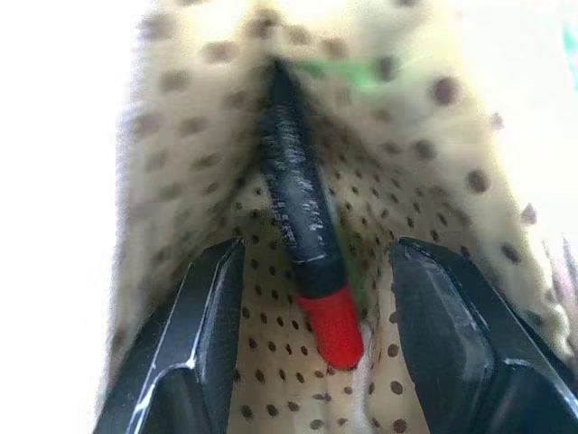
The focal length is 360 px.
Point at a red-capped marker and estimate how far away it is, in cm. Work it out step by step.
Pixel: (302, 231)
Edge pixels: (280, 224), (329, 211)
Size in the image = sqrt((329 - 280)^2 + (224 - 211)^2) = 51 px
True size ≈ 1.4 cm
Depth = focal length * true size / size in the image = 360 * 1.4 / 51 = 9.9 cm
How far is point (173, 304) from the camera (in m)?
0.07
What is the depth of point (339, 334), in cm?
10.7
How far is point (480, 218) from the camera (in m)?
0.07
